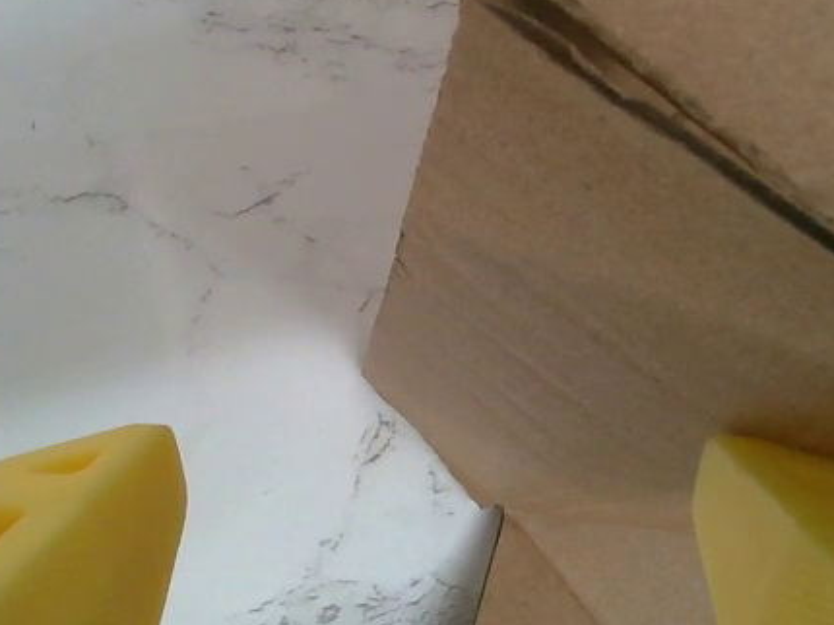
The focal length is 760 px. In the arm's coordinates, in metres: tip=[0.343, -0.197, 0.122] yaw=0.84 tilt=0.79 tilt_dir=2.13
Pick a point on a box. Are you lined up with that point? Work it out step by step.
Box: pixel (633, 237)
Where the gripper would land if lowered vertically: (333, 439)
Error right in the image ≈ 0.013 m
Error up in the image ≈ 0.025 m
Image right, in the arm's axes = (cos(yaw), sin(yaw)) = (cos(0.84), sin(0.84)) = (0.667, 0.745)
Image up, in the arm's axes = (-sin(yaw), cos(yaw)) = (-0.745, 0.667)
Move = error right · image right + error up · image up = 0.013 · (0.667, 0.745) + 0.025 · (-0.745, 0.667) = (-0.010, 0.026) m
Goal = tip + move = (0.343, -0.197) + (-0.010, 0.026) = (0.333, -0.171) m
Distance to move = √((-0.010)² + 0.026²) = 0.028 m
Lined up (within 0.02 m)? 0.028 ≥ 0.02, so no
